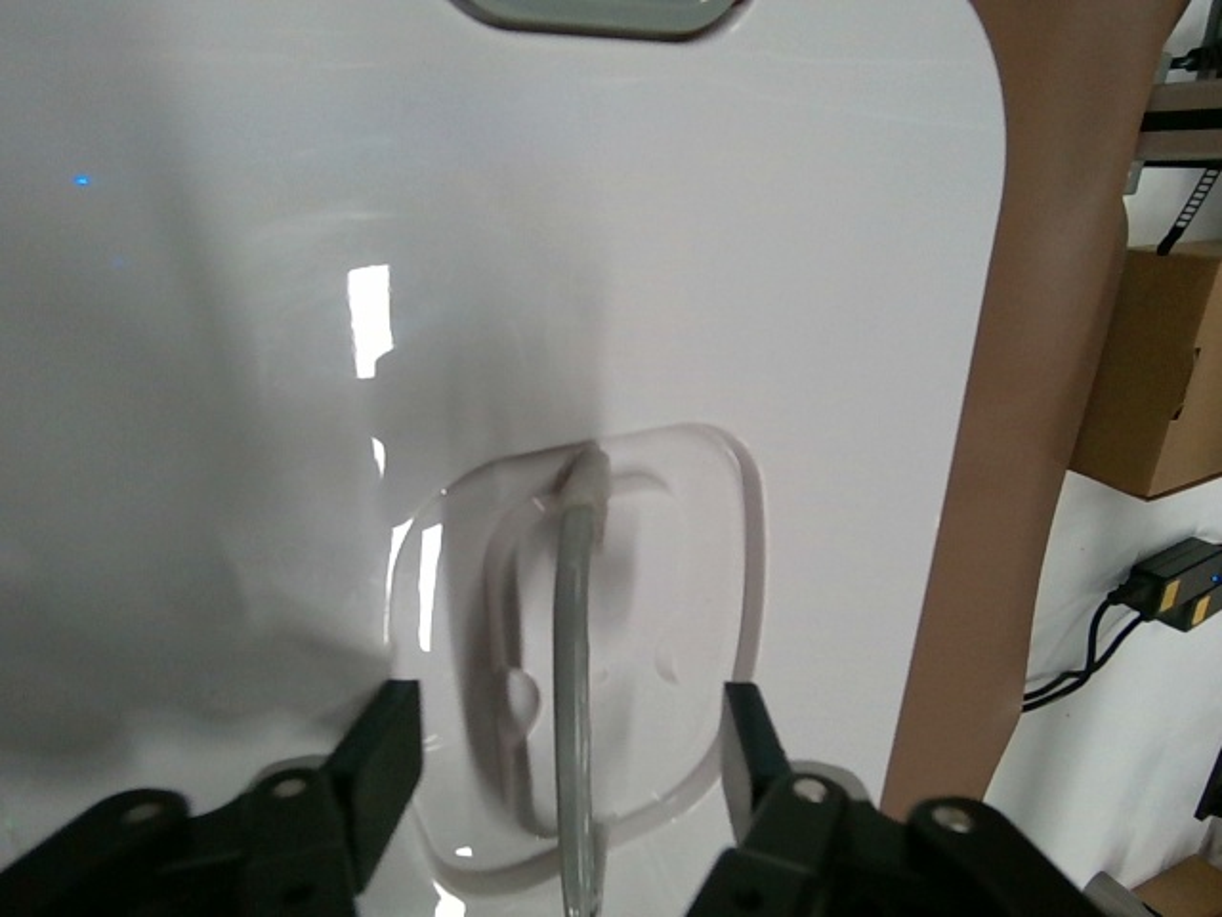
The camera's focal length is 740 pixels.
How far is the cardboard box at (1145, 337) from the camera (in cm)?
51.3
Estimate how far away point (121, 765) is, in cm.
13.5
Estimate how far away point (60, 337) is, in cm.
10.9
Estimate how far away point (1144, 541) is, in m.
0.70
